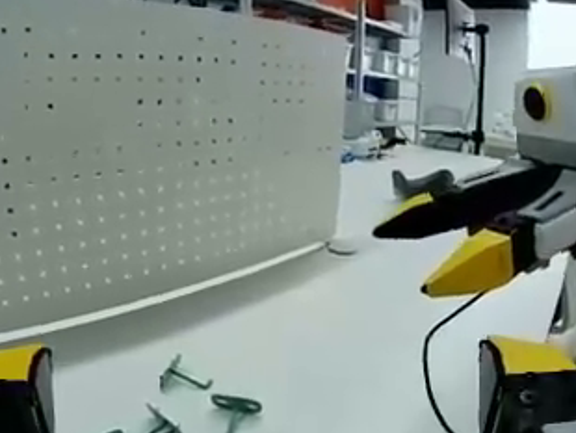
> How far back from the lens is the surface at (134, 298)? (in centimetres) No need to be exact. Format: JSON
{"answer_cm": 46}
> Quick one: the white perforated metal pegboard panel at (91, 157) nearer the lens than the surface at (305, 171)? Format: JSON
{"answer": true}
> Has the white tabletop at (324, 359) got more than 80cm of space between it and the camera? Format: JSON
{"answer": false}
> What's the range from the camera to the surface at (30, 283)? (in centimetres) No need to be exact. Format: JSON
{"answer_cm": 36}
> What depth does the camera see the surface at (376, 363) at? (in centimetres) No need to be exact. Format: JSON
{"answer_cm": 40}
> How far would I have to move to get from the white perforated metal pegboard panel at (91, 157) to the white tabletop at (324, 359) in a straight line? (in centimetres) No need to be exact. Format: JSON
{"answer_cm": 33}
